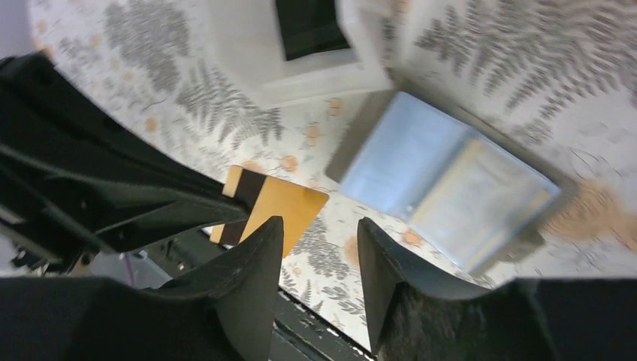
> What is the depth value of the surface at column 116, row 216?
17.4 cm
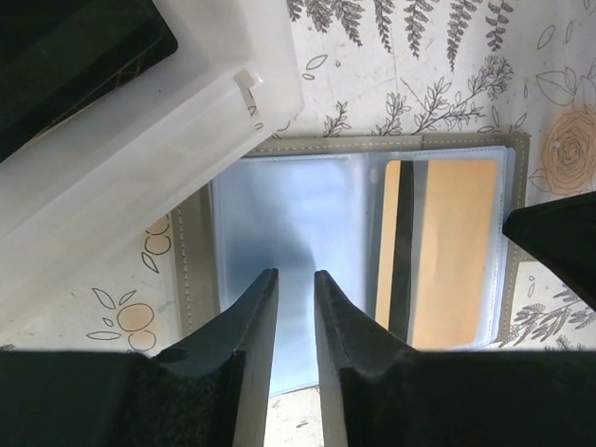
> What is the depth value of the surface at column 45, row 233?
9.6 cm
